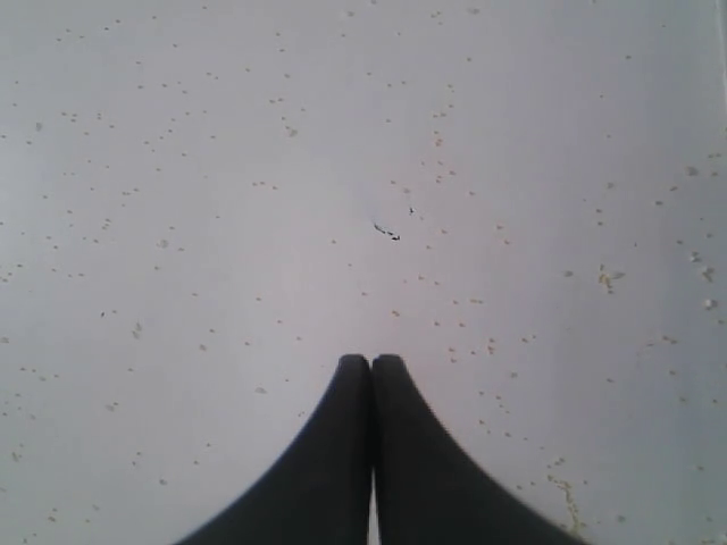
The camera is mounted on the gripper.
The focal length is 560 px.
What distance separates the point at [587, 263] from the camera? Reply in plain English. Approximately 26.1cm.
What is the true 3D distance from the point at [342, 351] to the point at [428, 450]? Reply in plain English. That's roughly 20.7cm.
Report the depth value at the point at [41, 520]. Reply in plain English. About 31.4cm.
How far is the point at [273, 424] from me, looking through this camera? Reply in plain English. Roughly 28.9cm from the viewpoint.
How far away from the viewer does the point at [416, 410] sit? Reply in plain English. The point at [416, 410] sits about 9.1cm away.
